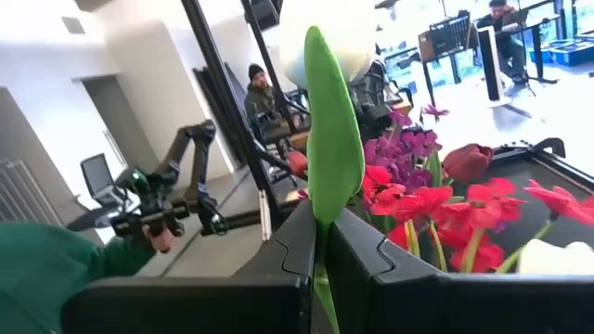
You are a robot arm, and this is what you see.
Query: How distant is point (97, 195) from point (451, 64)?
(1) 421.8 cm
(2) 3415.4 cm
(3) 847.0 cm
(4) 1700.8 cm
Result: 1
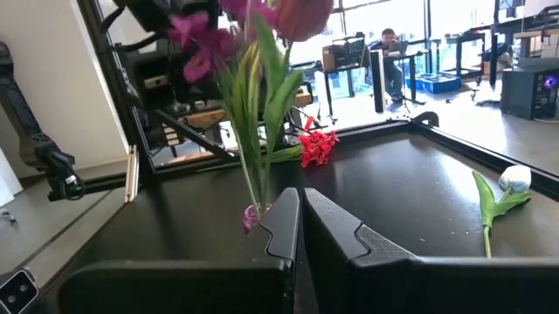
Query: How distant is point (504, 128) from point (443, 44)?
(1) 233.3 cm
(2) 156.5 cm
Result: 2
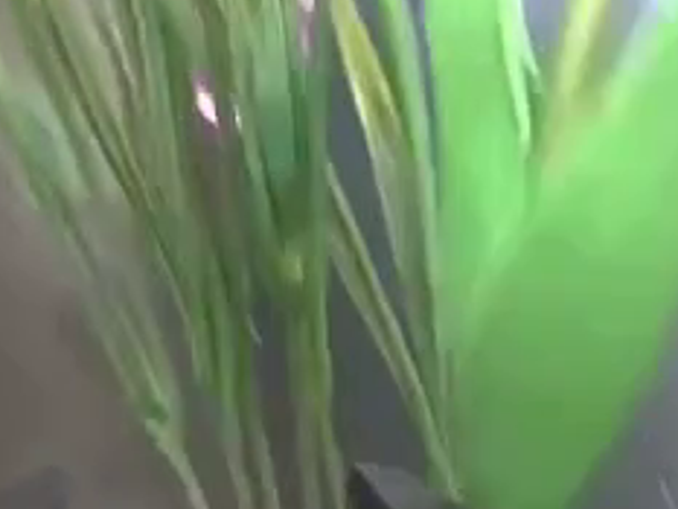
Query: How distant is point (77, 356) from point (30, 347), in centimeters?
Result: 2.0 cm.
